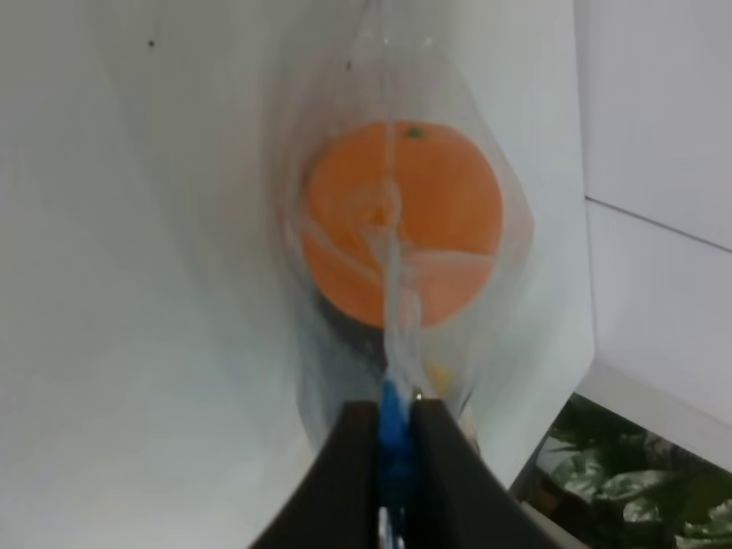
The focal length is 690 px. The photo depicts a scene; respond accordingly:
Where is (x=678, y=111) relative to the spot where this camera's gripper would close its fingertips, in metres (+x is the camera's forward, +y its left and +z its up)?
(0.142, -0.113, 0.094)

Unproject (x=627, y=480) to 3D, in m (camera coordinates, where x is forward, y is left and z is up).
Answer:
(1.519, -0.554, -0.439)

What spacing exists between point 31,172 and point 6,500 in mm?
62

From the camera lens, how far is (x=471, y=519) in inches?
3.26

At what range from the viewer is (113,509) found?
0.487 ft

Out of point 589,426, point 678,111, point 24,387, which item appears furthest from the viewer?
point 589,426

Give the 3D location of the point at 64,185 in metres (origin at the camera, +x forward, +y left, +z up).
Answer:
(0.111, 0.049, 0.015)

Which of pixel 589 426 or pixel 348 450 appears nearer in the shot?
pixel 348 450

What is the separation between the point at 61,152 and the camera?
10.9 cm

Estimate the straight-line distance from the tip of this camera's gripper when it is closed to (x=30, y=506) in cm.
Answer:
6.9

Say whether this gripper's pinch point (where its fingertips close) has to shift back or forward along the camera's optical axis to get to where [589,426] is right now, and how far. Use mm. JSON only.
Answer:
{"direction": "forward", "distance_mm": 1424}

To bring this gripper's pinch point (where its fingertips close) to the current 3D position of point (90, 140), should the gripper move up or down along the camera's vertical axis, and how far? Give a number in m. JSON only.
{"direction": "up", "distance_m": 0.052}

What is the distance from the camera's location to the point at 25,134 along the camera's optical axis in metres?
0.103

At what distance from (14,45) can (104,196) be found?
2.8cm

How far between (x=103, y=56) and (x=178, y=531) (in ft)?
0.367

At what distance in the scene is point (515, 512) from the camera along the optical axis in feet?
0.279

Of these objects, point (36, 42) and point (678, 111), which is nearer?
point (36, 42)

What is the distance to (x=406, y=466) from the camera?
0.357 ft

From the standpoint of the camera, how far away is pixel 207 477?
0.554 ft

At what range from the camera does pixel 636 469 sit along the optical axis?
1499 mm

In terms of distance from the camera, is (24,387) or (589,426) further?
(589,426)

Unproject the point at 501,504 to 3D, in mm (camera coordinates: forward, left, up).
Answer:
(87, -16, -28)

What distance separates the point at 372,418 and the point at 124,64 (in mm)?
69

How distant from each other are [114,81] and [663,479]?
158.1 centimetres

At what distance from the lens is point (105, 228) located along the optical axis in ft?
0.394

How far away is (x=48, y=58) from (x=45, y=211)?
2.3 cm

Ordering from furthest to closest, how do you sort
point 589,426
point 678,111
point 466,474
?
point 589,426, point 678,111, point 466,474
